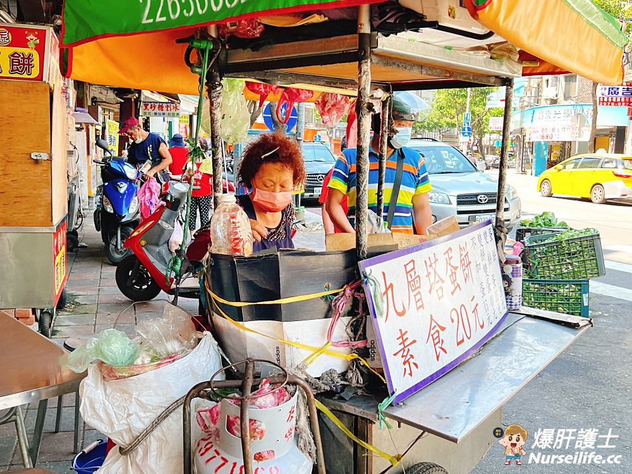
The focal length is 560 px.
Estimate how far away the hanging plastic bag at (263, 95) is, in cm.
372.6
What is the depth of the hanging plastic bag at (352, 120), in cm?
430.9
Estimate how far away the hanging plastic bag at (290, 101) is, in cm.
385.0
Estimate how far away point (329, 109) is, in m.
4.039
